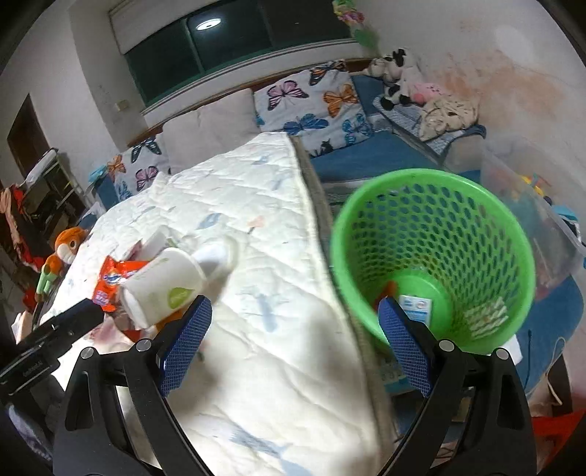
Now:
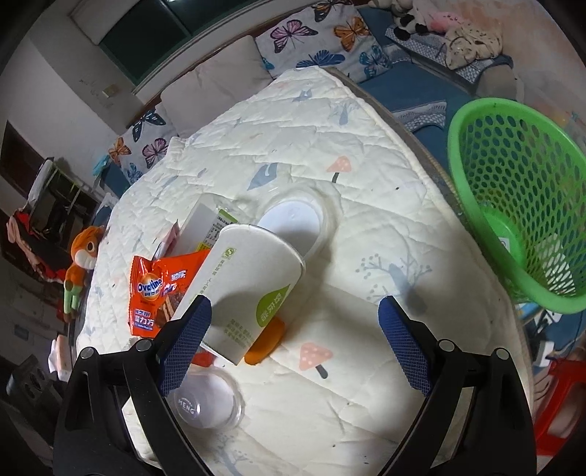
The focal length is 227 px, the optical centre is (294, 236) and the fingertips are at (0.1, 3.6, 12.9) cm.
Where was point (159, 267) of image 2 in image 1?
[122, 267]
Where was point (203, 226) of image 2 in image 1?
[157, 247]
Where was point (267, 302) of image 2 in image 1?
[175, 292]
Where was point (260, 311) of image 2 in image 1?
[170, 297]
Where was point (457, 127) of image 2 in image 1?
[359, 195]
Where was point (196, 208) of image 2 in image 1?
[157, 234]
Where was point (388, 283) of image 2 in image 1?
[255, 306]
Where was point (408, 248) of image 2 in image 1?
[277, 285]
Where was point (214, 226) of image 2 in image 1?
[162, 248]
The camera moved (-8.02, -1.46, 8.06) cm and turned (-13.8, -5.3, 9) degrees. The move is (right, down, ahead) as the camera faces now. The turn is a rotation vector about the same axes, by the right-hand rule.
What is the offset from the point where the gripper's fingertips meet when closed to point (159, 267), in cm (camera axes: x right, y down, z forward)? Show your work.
Match in image 1: (122, 267)
Lens distortion: too large to triangulate
Estimated depth ~ 19.1 cm
Right of the camera ~ -13.2 cm
Down from the camera ~ 3.1 cm
Offset = (right, down, depth) - fingertips = (-13.2, 3.1, 19.1) - (0.1, 3.6, 12.9) = (-13.3, -0.5, 6.2) cm
Between the fingers? no
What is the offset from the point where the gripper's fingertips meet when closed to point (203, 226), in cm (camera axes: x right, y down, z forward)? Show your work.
Match in image 1: (157, 247)
Lens distortion: too large to triangulate
Estimated depth ~ 21.8 cm
Right of the camera ~ -9.3 cm
Down from the camera ~ -0.9 cm
Offset = (right, down, depth) - fingertips = (-9.3, -0.9, 21.8) - (0.1, 3.6, 12.9) = (-9.4, -4.5, 8.9) cm
Between the fingers? no
